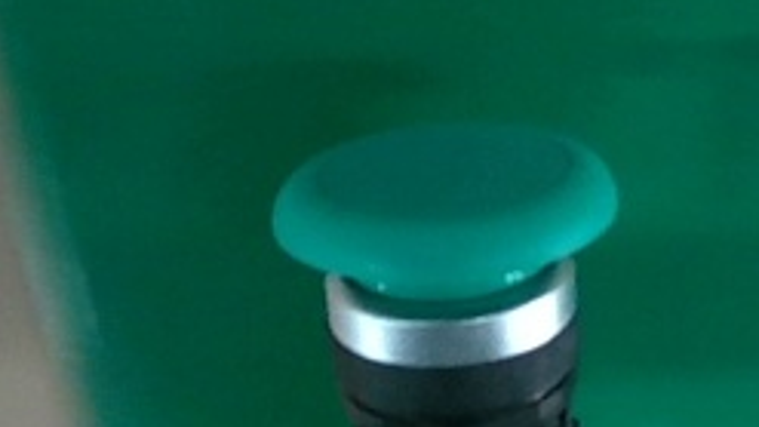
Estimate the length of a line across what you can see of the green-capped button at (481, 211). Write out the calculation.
Actual size ~ 3.9 cm
Edge pixels: (275, 211), (613, 211)
Size in the image = 613 - 275 = 338 px
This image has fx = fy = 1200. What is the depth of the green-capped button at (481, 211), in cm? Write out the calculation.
Depth = focal length * actual size / size in the image = 1200 * 3.9 / 338 = 13.8 cm
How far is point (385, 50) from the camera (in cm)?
19.7
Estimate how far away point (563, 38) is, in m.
0.20
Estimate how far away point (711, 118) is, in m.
0.20
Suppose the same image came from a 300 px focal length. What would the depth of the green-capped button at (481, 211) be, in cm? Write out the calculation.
Depth = focal length * actual size / size in the image = 300 * 3.9 / 338 = 3.5 cm
